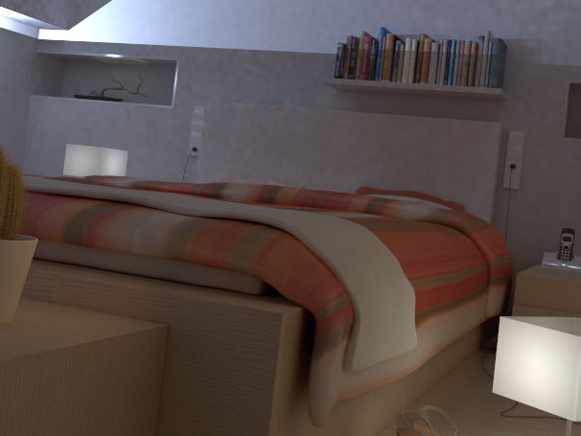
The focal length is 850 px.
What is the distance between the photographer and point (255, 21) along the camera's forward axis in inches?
187

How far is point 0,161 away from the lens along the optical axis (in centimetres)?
132

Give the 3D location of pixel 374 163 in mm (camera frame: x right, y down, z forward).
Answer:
(434, -284, 4387)

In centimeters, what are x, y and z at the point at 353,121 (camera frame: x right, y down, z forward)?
(33, -51, 443)

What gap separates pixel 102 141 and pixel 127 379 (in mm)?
3911

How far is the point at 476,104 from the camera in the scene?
4.30 meters

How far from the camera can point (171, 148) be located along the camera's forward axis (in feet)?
16.3

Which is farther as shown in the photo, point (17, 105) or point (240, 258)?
point (17, 105)

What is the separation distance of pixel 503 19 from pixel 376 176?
1028 millimetres

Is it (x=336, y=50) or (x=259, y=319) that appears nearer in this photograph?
(x=259, y=319)

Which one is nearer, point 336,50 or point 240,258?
point 240,258

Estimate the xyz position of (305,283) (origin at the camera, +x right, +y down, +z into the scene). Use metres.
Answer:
(0.03, 0.11, 1.51)

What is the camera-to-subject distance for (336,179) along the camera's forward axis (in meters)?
4.47

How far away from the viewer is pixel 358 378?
1675 mm

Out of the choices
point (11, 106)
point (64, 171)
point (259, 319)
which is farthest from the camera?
point (11, 106)

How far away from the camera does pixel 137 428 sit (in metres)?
1.44

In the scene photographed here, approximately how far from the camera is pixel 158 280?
1655 mm

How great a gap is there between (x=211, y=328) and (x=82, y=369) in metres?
0.26

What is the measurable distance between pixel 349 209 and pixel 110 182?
1.12 metres

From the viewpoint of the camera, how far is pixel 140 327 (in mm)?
1438

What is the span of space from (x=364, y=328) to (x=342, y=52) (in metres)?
2.93

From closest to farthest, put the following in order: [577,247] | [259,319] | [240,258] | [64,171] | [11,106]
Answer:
1. [259,319]
2. [240,258]
3. [577,247]
4. [64,171]
5. [11,106]

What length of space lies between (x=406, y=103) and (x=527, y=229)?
90cm
